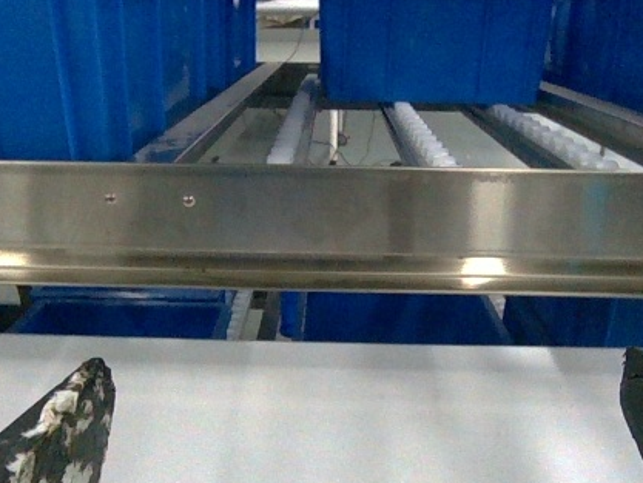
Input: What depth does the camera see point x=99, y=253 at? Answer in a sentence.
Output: The distance from the camera to point x=99, y=253 is 46.6 cm.
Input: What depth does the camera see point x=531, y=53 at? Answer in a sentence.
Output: The distance from the camera to point x=531, y=53 is 90.1 cm.
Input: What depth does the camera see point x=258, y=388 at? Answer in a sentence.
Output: The distance from the camera to point x=258, y=388 is 49.9 cm.
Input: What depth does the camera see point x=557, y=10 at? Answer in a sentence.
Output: The distance from the camera to point x=557, y=10 is 104.6 cm.
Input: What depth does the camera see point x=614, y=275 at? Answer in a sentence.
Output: The distance from the camera to point x=614, y=275 is 47.1 cm.
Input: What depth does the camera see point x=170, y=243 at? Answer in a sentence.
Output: The distance from the camera to point x=170, y=243 is 46.3 cm.
